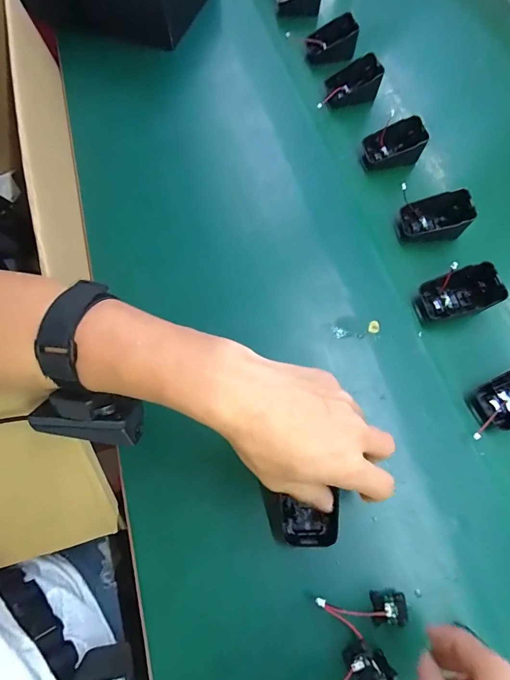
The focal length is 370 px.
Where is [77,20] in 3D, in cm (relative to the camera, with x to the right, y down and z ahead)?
(-24.5, -44.2, 51.6)

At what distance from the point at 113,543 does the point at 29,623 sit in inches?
3.67

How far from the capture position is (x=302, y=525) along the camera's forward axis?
300 mm

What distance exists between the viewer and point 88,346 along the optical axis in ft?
0.728

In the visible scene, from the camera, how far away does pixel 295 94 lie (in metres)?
0.507

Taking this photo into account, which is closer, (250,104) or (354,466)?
(354,466)

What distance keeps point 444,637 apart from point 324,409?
0.492ft

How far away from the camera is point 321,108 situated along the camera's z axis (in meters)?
0.483

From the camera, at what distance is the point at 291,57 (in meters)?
0.529

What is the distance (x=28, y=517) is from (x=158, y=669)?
16.3 centimetres

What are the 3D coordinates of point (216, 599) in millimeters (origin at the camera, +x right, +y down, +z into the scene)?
(-30, 201, 289)

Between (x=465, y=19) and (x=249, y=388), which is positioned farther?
(x=465, y=19)

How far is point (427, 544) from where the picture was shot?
0.293 metres

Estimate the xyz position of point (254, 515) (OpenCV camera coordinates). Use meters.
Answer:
(0.000, 0.147, 0.312)

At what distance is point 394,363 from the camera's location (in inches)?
14.00

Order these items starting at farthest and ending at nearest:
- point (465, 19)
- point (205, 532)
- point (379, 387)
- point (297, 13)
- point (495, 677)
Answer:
point (465, 19), point (297, 13), point (379, 387), point (205, 532), point (495, 677)

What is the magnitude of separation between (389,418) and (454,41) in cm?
120.5

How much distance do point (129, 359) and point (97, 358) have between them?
0.068 ft

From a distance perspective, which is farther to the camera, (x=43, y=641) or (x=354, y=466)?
(x=43, y=641)

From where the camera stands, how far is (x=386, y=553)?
0.966ft

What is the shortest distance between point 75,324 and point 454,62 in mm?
1307

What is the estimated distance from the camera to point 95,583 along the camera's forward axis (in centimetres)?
38.2

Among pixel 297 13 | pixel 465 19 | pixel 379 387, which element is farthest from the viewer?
pixel 465 19
